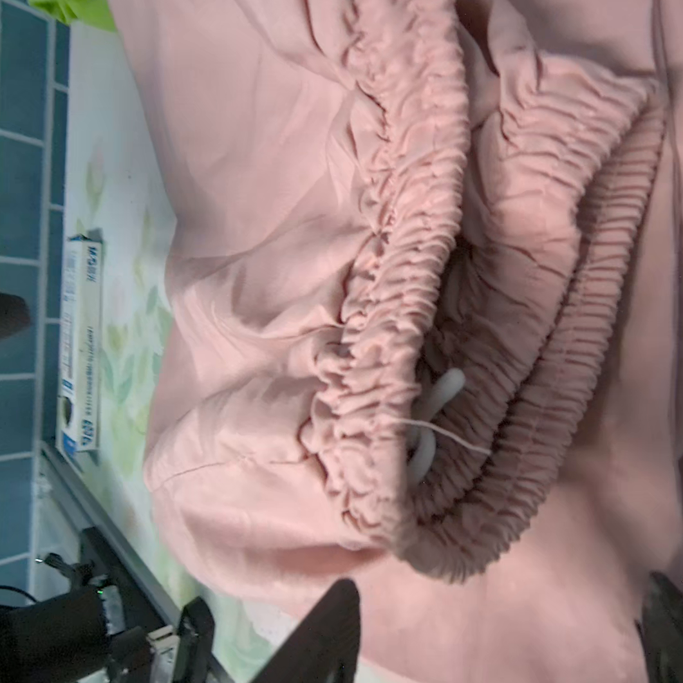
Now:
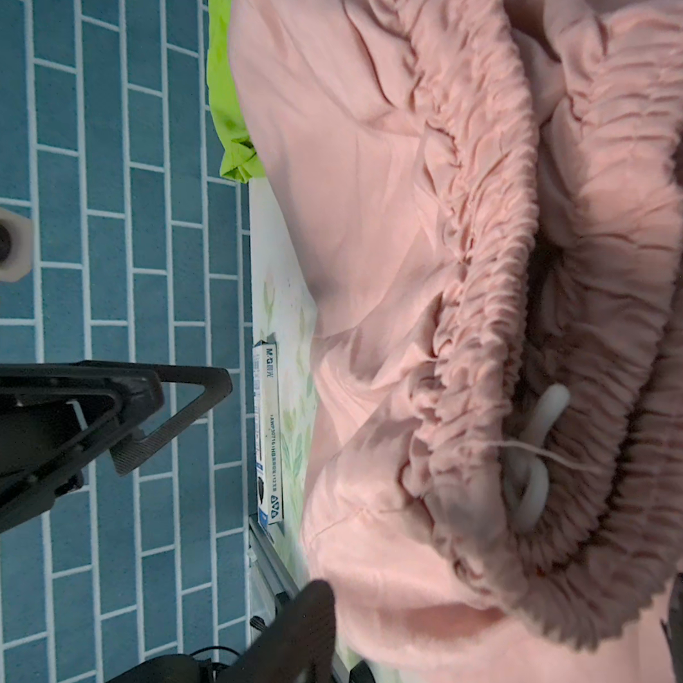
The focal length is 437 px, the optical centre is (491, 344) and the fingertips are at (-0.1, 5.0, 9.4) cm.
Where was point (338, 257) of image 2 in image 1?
[216, 175]
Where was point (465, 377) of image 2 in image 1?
[378, 354]
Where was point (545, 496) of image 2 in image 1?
[431, 460]
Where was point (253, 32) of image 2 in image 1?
out of view
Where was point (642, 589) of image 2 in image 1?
[503, 539]
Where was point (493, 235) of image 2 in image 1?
[415, 223]
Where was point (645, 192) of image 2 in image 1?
[551, 225]
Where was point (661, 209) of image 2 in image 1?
[561, 241]
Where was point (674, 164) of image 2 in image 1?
[577, 210]
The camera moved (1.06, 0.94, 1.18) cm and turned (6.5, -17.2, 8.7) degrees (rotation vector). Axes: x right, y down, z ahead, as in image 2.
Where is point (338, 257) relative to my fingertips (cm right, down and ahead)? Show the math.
Same point in image 1: (216, 175)
Lens distortion: small
Corrected for the turn = (216, 175) rotated by (-6.5, 17.2, -8.7) degrees = (364, 275)
Parallax in x = 364 - 338 = 26 px
Pixels from centre = 364 - 491 = -127 px
Depth = (focal length * move right - pixels from centre * move ahead) / parallax = (437 * 1.06 - (-127) * 1.18) / 26 = (463.22 - (-149.86)) / 26 = 613.08 / 26 = 23.6 cm
Right of the camera: about -8.3 cm
Down from the camera: about -4.4 cm
From the fingertips = (right, down, depth) - fingertips = (-8.3, -4.4, 23.6) - (-0.1, 5.0, 9.4) = (-8.2, -9.4, 14.2) cm
Between the fingers? no
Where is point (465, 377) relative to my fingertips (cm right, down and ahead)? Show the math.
Same point in image 1: (378, 354)
Lens distortion: small
Corrected for the turn = (378, 354) rotated by (-6.5, 17.2, -8.7) degrees = (517, 410)
Parallax in x = 517 - 465 = 52 px
Pixels from centre = 517 - 491 = 26 px
Depth = (focal length * move right - pixels from centre * move ahead) / parallax = (437 * 1.06 - 26 * 1.18) / 52 = (463.22 - 30.68) / 52 = 432.54 / 52 = 8.3 cm
Right of the camera = (x - centre x) * depth / focal length = (465 - 491) * 8.3 / 437 = -0.5 cm
Down from the camera = (y - centre y) * depth / focal length = (377 - 344) * 8.3 / 437 = 0.6 cm
From the fingertips = (right, down, depth) - fingertips = (-0.5, 0.6, 8.3) - (-0.1, 5.0, 9.4) = (-0.4, -4.4, -1.1) cm
Between the fingers? no
